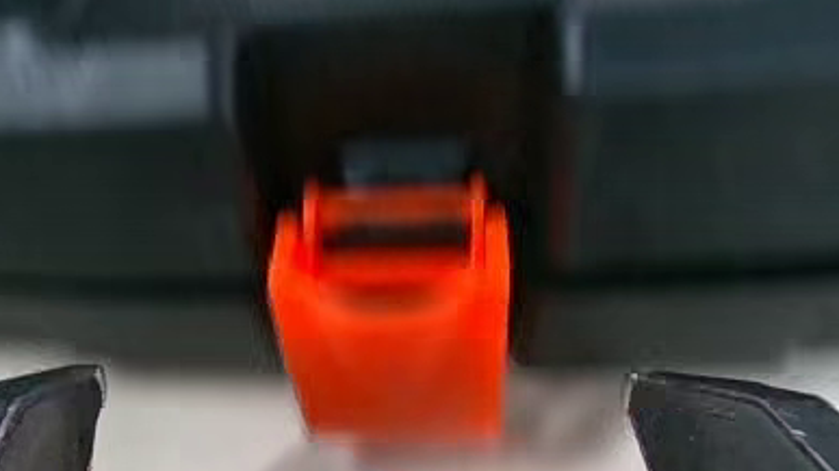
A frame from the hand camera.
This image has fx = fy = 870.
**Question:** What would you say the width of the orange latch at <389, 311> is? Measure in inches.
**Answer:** It measures about 1.0 in.

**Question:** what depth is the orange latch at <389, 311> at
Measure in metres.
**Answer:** About 0.095 m.

